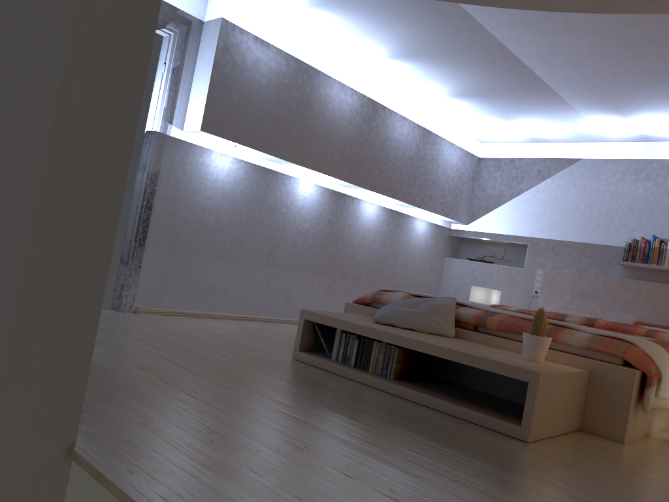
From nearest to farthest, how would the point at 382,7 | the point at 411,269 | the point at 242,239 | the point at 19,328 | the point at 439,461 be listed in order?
the point at 19,328 < the point at 439,461 < the point at 382,7 < the point at 242,239 < the point at 411,269

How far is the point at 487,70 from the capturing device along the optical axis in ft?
15.4

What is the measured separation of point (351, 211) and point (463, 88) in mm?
1555

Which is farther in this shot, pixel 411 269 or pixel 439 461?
pixel 411 269

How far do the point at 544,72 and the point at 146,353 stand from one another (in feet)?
11.8

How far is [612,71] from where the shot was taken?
428 centimetres

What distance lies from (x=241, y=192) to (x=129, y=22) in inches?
128

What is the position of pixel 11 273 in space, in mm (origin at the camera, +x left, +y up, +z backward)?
(800, -56, -1434)

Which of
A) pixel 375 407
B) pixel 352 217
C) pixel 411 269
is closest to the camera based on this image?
pixel 375 407

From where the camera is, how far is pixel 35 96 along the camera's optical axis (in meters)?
1.50

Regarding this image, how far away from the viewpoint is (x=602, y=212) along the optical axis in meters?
5.97

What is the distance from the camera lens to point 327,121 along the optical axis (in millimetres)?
5060

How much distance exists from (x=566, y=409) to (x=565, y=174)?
410 centimetres

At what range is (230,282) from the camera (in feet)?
15.7

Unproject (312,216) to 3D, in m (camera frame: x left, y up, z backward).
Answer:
(0.20, 0.32, -5.37)

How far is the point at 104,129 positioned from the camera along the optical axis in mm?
1496

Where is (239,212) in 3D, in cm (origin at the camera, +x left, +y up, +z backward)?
(78, 31, -475)

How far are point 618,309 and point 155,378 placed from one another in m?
4.76

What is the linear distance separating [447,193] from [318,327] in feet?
11.7

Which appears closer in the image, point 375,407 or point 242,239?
point 375,407

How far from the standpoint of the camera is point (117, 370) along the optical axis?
243 cm

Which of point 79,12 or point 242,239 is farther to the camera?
point 242,239

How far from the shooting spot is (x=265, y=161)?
16.0ft
